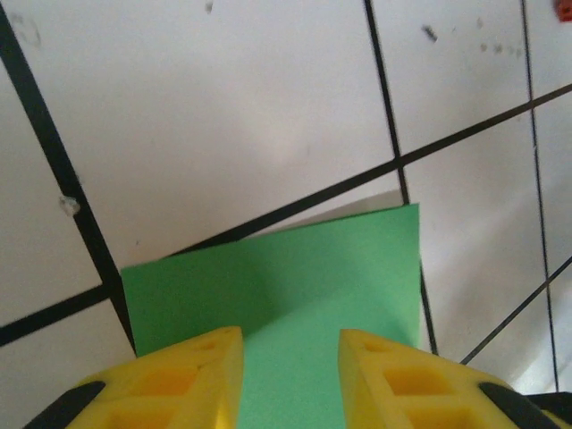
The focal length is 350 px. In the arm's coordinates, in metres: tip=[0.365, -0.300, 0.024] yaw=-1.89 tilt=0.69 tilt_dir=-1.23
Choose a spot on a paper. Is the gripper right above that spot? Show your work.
Paper: pixel (295, 268)
Spot straight below the gripper: (266, 330)
Gap right in the picture ≈ 0.010 m
Gap up in the picture ≈ 0.018 m
Picture right, in the arm's axes = (cos(yaw), sin(yaw)) = (cos(-1.89), sin(-1.89)) = (-0.314, -0.949)
Picture up, in the arm's axes = (-sin(yaw), cos(yaw)) = (0.949, -0.314)
Move = gap right · picture right + gap up · picture up = 0.010 · (-0.314, -0.949) + 0.018 · (0.949, -0.314) = (0.014, -0.015) m
Target = tip + move = (0.365, -0.300) + (0.014, -0.015) = (0.379, -0.315) m
Length of the move = √(0.014² + (-0.015)²) = 0.021 m
Lined up (within 0.02 m)? 0.021 ≥ 0.02, so no
